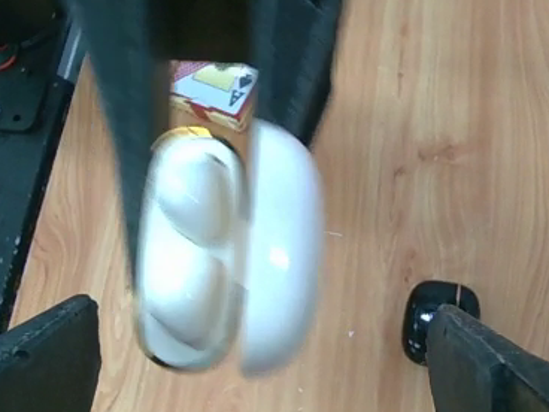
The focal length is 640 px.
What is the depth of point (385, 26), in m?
0.482
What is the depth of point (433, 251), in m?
0.421
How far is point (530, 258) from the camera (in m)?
0.410
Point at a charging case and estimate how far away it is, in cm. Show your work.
Pixel: (230, 212)
Endpoints: (219, 360), (238, 155)
Size in pixels = √((238 − 219)² + (360 − 155)²) = 206 px
Real size ≈ 4.5 cm
Distance = focal length × real size ÷ size in pixels = 640 × 4.5 ÷ 206 = 14.0 cm
